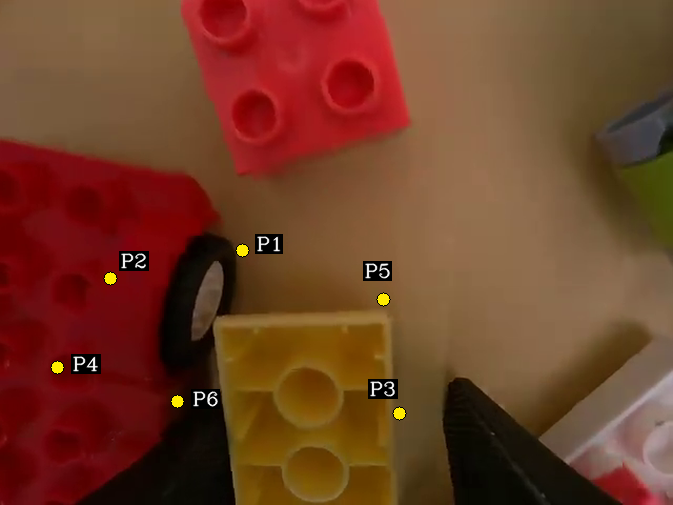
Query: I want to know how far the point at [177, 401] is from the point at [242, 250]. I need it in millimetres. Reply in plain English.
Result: About 36 mm.
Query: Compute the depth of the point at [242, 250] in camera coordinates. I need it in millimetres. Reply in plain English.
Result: Its depth is about 98 mm.
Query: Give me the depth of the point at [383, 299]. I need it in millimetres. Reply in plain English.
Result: I'd estimate 97 mm.
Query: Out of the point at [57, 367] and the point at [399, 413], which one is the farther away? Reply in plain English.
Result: The point at [399, 413] is further.
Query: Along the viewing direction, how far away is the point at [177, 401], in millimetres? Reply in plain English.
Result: That's 85 mm.
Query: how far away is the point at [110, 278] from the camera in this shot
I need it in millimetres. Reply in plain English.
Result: That's 75 mm.
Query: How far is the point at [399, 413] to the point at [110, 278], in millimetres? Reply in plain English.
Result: Straight line: 72 mm.
